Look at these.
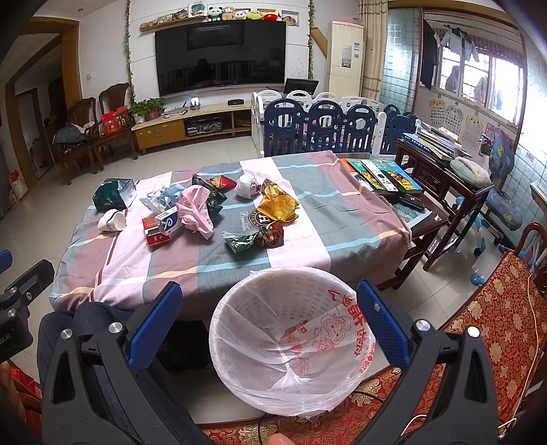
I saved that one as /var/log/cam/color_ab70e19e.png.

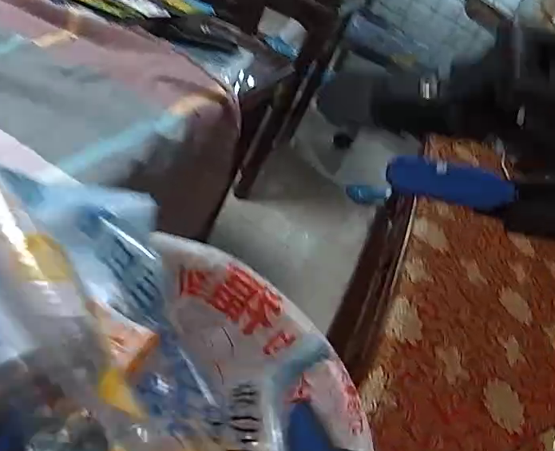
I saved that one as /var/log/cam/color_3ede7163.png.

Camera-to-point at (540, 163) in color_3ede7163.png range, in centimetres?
About 18.1 cm from the camera.
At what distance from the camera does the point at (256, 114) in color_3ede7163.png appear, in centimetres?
I'd estimate 83.5 cm.
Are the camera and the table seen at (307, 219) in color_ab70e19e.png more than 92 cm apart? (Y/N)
N
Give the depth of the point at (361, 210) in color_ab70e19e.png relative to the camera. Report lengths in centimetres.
Estimated at 56.5 cm.
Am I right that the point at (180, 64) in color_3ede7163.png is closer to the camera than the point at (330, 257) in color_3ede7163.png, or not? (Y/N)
Y
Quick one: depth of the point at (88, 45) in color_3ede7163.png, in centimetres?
I'd say 52.7 cm.
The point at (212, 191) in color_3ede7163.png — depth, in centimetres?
It's about 58.9 cm away.
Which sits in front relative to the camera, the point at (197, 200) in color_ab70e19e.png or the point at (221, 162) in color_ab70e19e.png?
The point at (197, 200) in color_ab70e19e.png is the nearer one.
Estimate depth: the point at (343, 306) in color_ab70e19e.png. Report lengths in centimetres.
Approximately 37.7 cm.
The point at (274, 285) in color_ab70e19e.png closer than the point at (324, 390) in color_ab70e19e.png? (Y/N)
N
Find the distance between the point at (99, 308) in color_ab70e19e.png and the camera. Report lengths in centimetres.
28.7 cm, roughly.
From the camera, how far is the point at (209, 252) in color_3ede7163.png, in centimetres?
Close to 32.9 cm.
